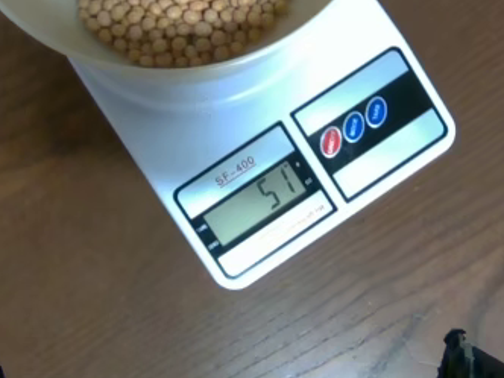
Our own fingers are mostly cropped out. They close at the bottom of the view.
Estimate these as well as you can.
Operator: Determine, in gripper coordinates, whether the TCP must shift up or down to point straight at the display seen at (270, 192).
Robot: In the end effector's frame, the vertical direction toward the display seen at (270, 192) is down.
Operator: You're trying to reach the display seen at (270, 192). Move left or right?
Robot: That's right.
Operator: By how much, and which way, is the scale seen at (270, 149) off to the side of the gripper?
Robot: 2.5 centimetres right to line up with the scale seen at (270, 149).
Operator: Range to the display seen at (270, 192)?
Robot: Close to 25.3 centimetres.
